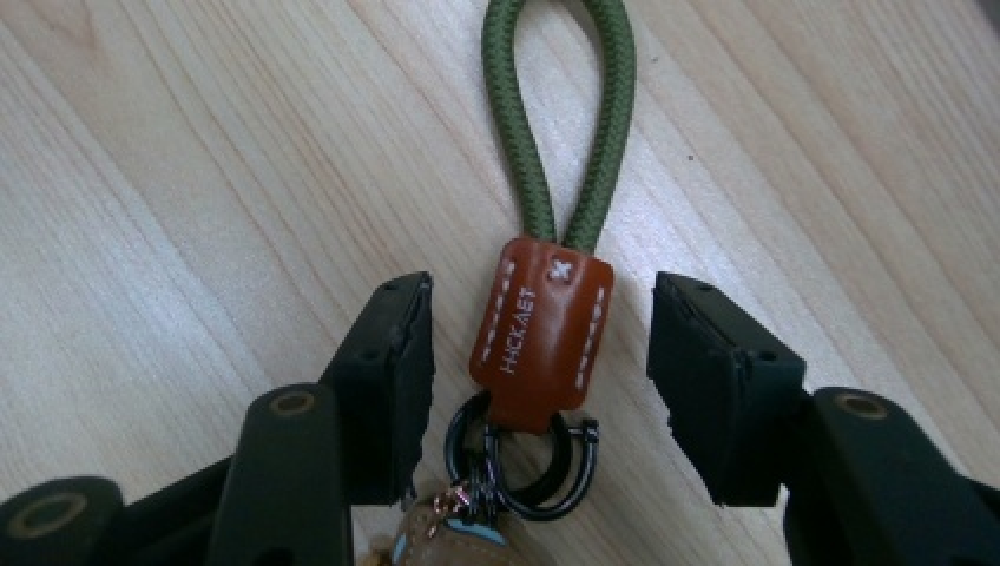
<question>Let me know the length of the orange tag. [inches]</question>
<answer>around 1.5 in</answer>
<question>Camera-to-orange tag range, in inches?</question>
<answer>around 4.1 in</answer>
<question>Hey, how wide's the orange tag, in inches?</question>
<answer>around 1.0 in</answer>
